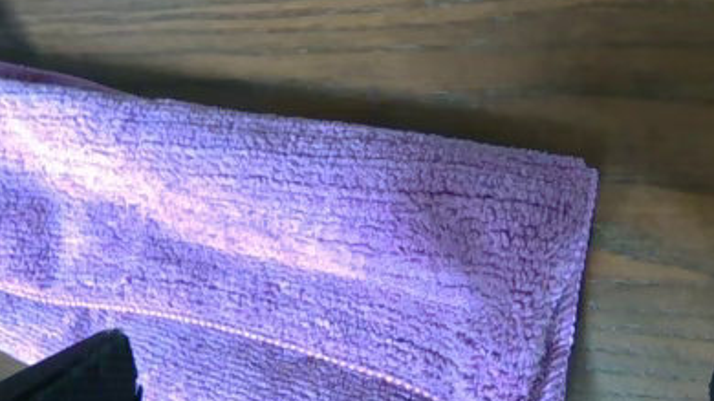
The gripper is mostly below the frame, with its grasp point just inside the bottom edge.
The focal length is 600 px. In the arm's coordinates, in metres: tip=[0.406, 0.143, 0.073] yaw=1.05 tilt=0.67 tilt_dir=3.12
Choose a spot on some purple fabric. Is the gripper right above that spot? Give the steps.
Purple fabric: at (328, 264)
Where the gripper would land: (496, 343)
Error right in the picture ~ -0.051 m
Error up in the picture ~ 0.018 m
Picture right, in the arm's axes = (cos(yaw), sin(yaw)) = (cos(1.05), sin(1.05)) = (0.498, 0.867)
Picture up, in the arm's axes = (-sin(yaw), cos(yaw)) = (-0.867, 0.498)
Move = error right * picture right + error up * picture up = -0.051 * (0.498, 0.867) + 0.018 * (-0.867, 0.498) = (-0.041, -0.035) m
New position = tip + move = (0.406, 0.143) + (-0.041, -0.035) = (0.365, 0.108) m
Distance to move = sqrt((-0.041)**2 + (-0.035)**2) = 0.054 m
Lined up (within 0.02 m)? 0.054 >= 0.02, so no
